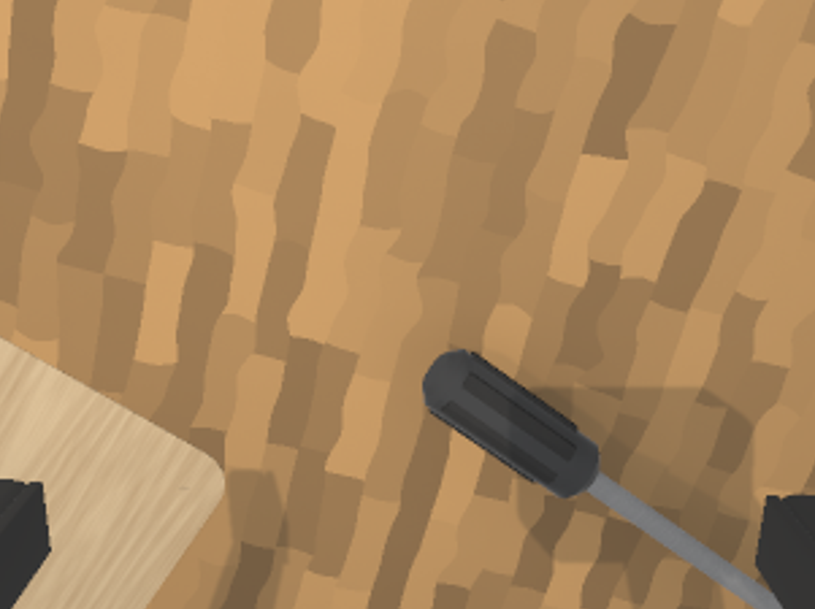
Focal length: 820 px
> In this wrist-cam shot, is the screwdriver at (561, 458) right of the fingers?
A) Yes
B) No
A
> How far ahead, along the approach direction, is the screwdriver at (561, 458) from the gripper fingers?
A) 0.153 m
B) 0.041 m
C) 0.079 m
C
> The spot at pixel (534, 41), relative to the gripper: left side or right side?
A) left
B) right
B
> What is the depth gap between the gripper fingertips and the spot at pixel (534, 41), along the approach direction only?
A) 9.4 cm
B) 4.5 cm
A
